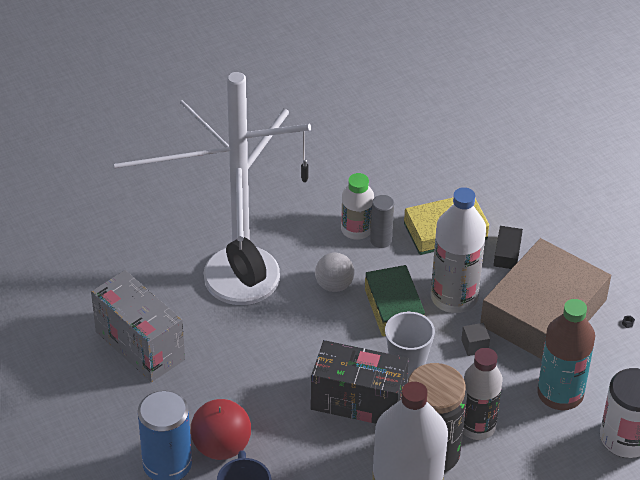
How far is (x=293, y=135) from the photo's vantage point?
9.417ft

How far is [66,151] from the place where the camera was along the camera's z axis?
283.9 centimetres

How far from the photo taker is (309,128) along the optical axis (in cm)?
240.2

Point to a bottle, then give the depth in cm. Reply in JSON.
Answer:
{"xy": [482, 395], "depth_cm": 239.2}

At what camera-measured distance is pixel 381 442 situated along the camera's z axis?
2163mm

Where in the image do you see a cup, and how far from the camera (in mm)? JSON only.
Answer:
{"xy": [410, 337], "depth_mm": 2546}

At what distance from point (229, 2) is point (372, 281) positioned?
2.337ft

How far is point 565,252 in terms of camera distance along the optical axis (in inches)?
103.39

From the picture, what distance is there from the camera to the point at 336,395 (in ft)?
8.057

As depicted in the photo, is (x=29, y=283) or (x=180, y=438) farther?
(x=29, y=283)

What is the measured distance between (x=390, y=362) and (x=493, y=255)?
326 millimetres

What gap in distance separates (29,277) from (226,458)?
1.495 feet

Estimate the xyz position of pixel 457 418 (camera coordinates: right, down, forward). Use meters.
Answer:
(0.178, 0.231, 2.342)

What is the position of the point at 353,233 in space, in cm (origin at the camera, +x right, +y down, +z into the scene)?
(5.0, -1.0, 270.8)

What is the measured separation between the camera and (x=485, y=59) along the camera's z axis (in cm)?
300.2

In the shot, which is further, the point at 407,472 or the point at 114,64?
the point at 114,64

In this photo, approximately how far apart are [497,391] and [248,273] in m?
0.366

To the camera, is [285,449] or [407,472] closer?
[407,472]

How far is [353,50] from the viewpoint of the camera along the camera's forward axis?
118.62 inches
